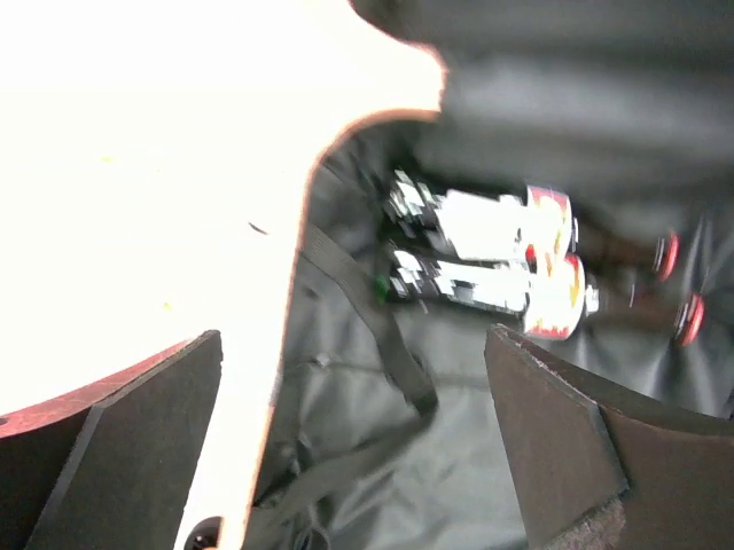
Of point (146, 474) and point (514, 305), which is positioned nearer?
point (146, 474)

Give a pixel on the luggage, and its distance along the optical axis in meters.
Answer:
[482, 460], 0.367 meters

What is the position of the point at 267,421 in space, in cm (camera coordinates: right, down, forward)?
(-6.2, 8.8, 27.7)

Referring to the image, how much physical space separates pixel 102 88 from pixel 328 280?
27.6 centimetres

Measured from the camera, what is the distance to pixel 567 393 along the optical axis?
0.09m

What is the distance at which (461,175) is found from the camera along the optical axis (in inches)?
14.15

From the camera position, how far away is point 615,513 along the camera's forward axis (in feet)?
0.23

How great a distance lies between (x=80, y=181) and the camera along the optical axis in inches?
15.10

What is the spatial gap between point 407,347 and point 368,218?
110 mm

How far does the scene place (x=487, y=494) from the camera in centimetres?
36.4

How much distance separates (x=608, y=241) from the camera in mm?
379

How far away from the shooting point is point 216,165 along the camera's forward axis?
0.40m

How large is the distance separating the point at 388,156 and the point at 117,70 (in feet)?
0.89

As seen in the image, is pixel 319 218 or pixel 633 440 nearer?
pixel 633 440

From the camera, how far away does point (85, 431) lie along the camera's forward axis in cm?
7.8

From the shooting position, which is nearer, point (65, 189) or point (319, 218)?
point (319, 218)

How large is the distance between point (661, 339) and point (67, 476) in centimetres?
42.1

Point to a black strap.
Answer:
(384,345)

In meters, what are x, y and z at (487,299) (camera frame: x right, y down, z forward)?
(0.085, 0.015, 0.326)
